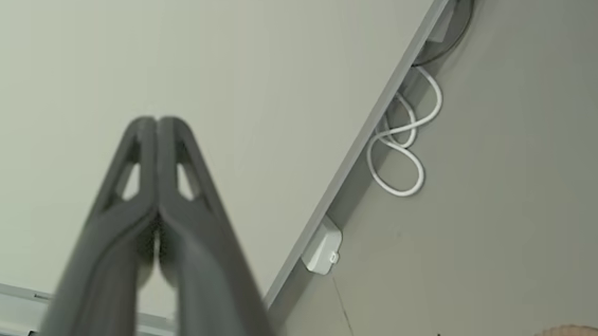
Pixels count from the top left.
(1) Looking at this photo, what's the depth of the surface at (533,318)? Give it in centimetres.
Solution: Approximately 66.4 cm.
(2) Give me the range from the camera to the surface at (288,70). Give it in centimetres.
Solution: Approximately 79.6 cm.
(3) Looking at this photo, is the surface at (430,327) or the surface at (62,58) farther from where the picture was taken?
Solution: The surface at (430,327).
(4) Order the surface at (464,11) and the surface at (522,327) by distance to the camera: which is closest?
Solution: The surface at (522,327).
(5) Can you tell how far the surface at (351,157) is from the camera? Give it in centimetres.
Solution: Approximately 91.9 cm.
(6) what is distance between the surface at (533,318) and the surface at (351,157)
Give it in centimetres.
Solution: Approximately 35.3 cm.
